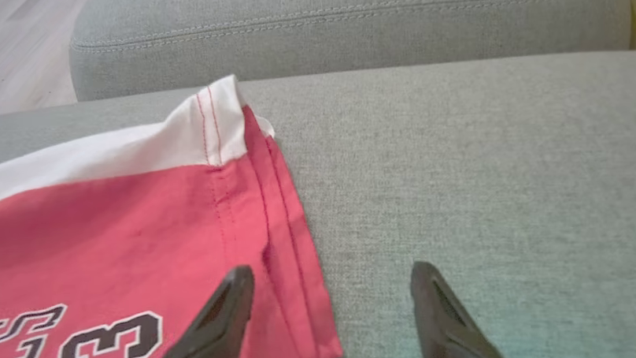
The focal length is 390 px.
What's the range from the camera to the surface at (x=115, y=270), in millimetres?
Approx. 133 mm.
What's the range from the camera to the surface at (x=559, y=352), in millimetres?
Approx. 100 mm.
What's the range from the camera to the surface at (x=438, y=340), in millimetres?
Approx. 79 mm.
What's the range from the camera to the surface at (x=130, y=142), in millimetres?
Approx. 152 mm.
